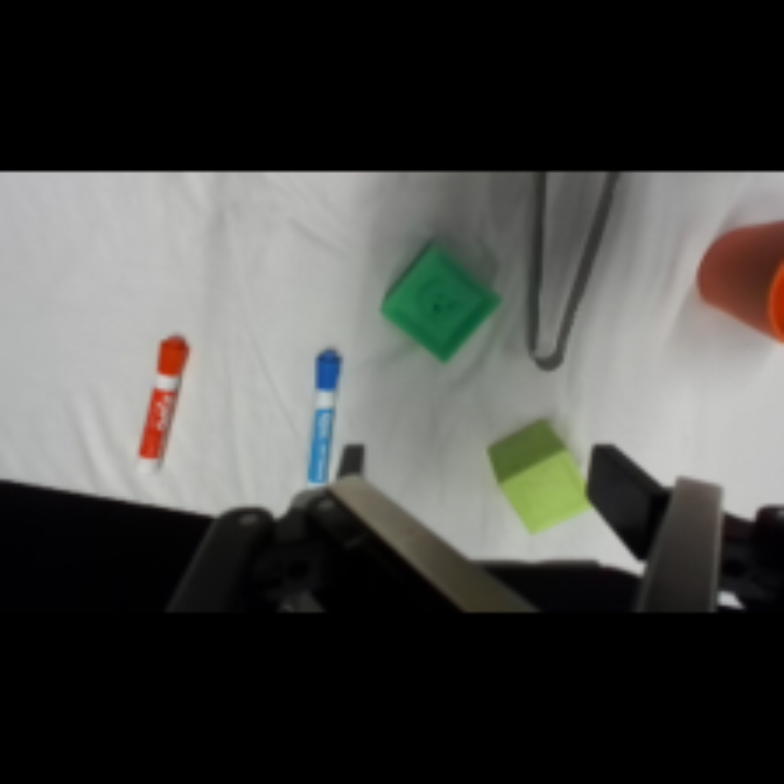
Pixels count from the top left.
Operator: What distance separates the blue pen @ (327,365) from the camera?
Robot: Somewhere near 0.324 m.
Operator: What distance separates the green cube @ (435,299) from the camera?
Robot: Somewhere near 0.271 m.
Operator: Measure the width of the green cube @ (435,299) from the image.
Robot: My estimate is 0.057 m.
